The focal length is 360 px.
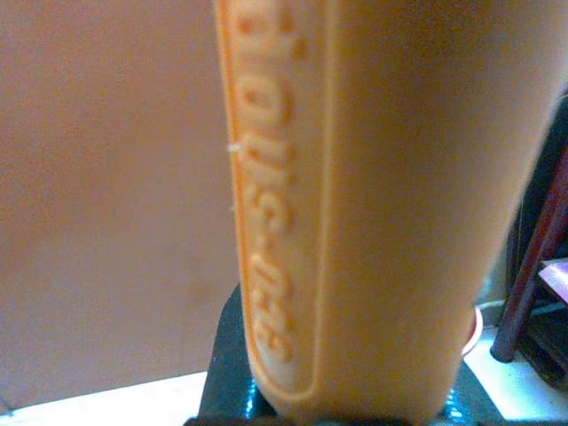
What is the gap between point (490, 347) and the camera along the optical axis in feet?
2.81

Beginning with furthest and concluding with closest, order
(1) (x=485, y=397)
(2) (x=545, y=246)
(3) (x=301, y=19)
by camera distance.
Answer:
(2) (x=545, y=246), (1) (x=485, y=397), (3) (x=301, y=19)

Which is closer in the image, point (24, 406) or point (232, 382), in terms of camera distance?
point (232, 382)

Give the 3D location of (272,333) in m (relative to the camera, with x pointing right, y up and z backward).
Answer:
(-0.003, -0.024, -0.071)

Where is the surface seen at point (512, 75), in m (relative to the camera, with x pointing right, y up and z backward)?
(0.029, 0.018, -0.047)

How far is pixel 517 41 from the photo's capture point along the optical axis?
0.147ft

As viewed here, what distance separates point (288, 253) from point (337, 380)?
2.6 centimetres

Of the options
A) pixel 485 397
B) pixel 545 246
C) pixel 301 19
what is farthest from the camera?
pixel 545 246

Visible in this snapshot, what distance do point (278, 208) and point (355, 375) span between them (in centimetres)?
3.5

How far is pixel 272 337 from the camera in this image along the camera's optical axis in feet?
0.23

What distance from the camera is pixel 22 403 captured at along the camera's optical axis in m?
0.85

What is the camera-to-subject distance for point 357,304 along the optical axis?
0.06m

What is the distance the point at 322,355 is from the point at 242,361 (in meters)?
0.02

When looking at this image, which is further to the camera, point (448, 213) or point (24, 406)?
point (24, 406)

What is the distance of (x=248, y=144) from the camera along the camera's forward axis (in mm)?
62

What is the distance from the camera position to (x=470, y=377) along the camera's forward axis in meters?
0.07

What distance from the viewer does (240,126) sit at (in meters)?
0.06

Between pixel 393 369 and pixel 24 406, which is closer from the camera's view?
pixel 393 369

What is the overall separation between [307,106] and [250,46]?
0.042 feet

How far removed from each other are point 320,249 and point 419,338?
0.02 metres

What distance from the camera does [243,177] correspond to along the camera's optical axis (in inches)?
2.57

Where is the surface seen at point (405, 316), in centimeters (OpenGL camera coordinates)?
(2.0, -1.8, -6.1)
